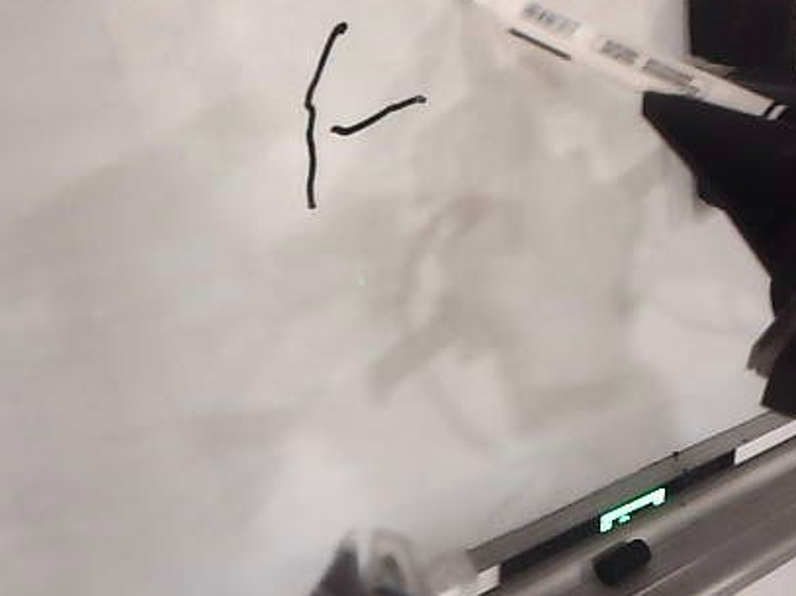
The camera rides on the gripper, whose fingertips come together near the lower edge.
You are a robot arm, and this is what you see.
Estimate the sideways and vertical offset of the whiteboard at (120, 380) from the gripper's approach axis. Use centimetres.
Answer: 11.2 centimetres left, then 12.7 centimetres down.
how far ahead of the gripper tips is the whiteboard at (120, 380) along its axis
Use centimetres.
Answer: 19.1 centimetres.
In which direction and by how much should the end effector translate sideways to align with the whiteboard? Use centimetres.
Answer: 11.2 centimetres left.
